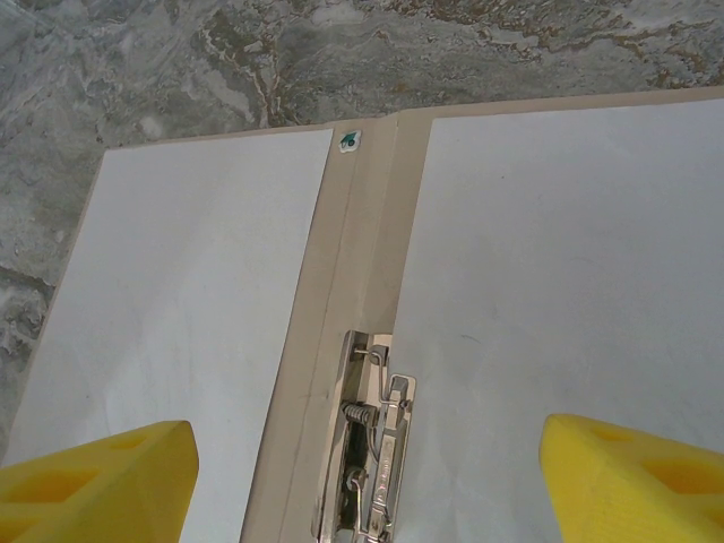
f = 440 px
nearer item, the spot at pixel (404, 98) vs the clip @ (373, 417)	clip @ (373, 417)
the clip @ (373, 417) / the spot at pixel (103, 429) distance (cm)	18
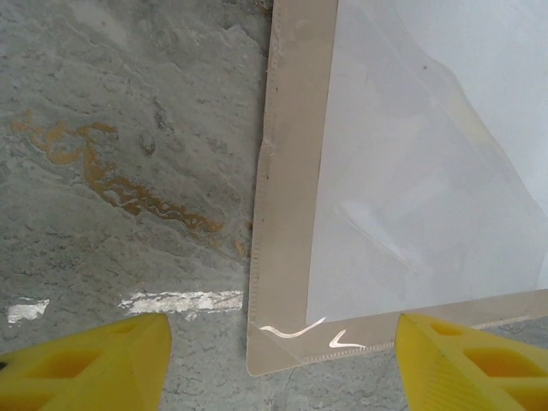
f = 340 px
nearer item, the sheet @ (411, 171) vs the spot at pixel (186, 209)	spot at pixel (186, 209)
the spot at pixel (284, 45) / the spot at pixel (341, 200) distance (cm)	7
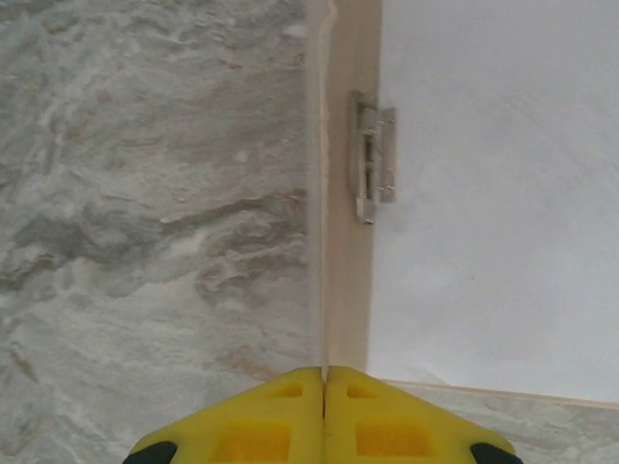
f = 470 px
nearer item, the small metal clip @ (371, 160) vs the spot at pixel (540, 413)	spot at pixel (540, 413)
the spot at pixel (496, 120) / the small metal clip @ (371, 160) distance (cm)	9
